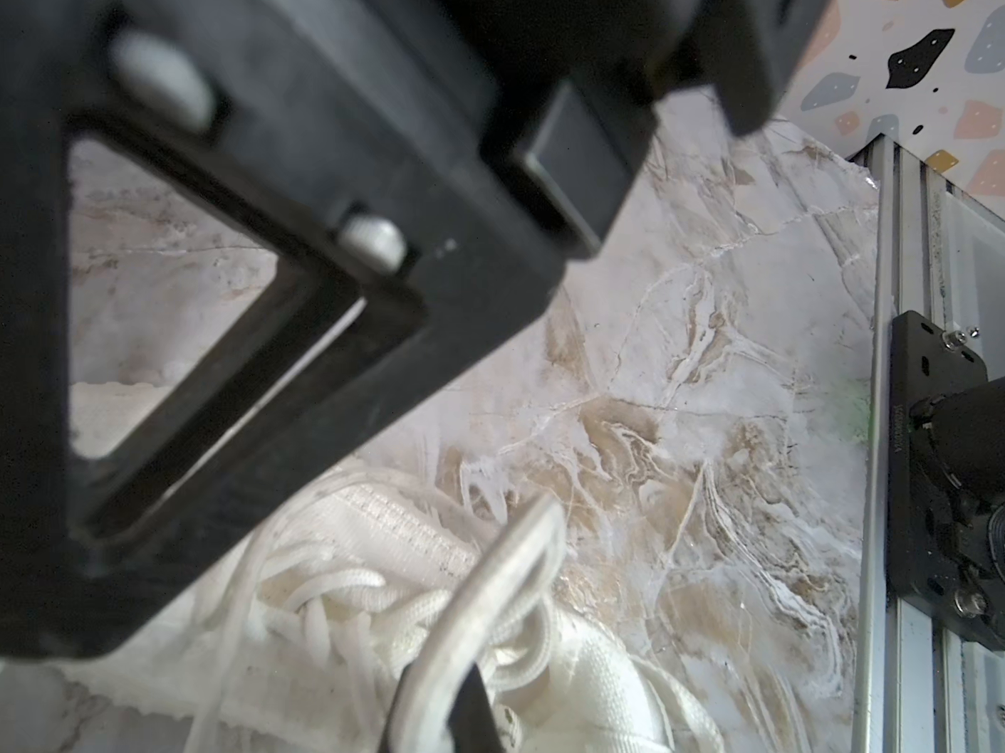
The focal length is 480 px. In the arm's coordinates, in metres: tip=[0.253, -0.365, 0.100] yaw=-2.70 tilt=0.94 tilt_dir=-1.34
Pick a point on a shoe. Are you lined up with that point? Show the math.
Shoe: at (351, 588)
Spot straight below the gripper: (374, 675)
Error right in the picture ≈ -0.016 m
Error up in the picture ≈ 0.021 m
Picture right, in the arm's axes = (cos(yaw), sin(yaw)) = (cos(-2.70), sin(-2.70)) = (-0.904, -0.427)
Picture up, in the arm's axes = (-sin(yaw), cos(yaw)) = (0.427, -0.904)
Move = error right × picture right + error up × picture up = -0.016 × (-0.904, -0.427) + 0.021 × (0.427, -0.904) = (0.023, -0.012) m
Goal = tip + move = (0.253, -0.365) + (0.023, -0.012) = (0.276, -0.377) m
Distance to move = √(0.023² + (-0.012)²) = 0.026 m
Lined up (within 0.02 m)? 0.026 ≥ 0.02, so no
